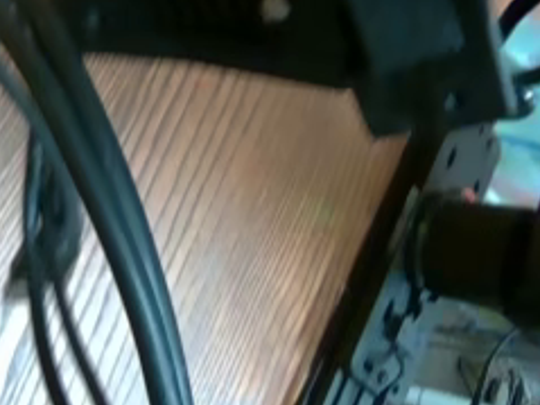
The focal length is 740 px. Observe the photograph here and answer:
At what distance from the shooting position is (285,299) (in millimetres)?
420

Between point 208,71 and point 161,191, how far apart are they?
6.4 cm

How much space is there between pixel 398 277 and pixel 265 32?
306mm

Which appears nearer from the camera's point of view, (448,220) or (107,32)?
(107,32)

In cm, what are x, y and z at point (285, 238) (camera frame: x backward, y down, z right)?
(-41.5, 2.0, 0.8)

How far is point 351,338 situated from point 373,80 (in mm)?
306

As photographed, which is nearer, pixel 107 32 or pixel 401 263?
pixel 107 32

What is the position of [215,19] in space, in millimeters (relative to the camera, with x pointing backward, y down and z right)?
(-167, -42, -13)

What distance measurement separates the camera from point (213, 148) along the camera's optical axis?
14.53 inches

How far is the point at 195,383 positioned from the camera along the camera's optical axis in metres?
0.375

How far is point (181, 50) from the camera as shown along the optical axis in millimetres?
175

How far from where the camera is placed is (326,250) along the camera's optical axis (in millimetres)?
444

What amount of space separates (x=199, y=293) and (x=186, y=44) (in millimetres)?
217

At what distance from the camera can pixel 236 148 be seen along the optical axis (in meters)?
0.381

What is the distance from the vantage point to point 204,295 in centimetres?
37.4

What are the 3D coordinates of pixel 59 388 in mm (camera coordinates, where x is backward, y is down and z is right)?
(-315, 82, -93)

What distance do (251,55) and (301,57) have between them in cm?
1.2

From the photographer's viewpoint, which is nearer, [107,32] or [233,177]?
[107,32]

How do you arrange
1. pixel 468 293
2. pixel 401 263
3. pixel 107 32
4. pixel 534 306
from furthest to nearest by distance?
pixel 401 263 > pixel 468 293 > pixel 534 306 > pixel 107 32

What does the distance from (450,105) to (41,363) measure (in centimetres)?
22.7

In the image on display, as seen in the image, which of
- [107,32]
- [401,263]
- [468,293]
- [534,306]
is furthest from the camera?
[401,263]

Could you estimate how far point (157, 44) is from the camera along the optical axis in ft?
0.576

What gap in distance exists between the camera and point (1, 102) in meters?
0.282
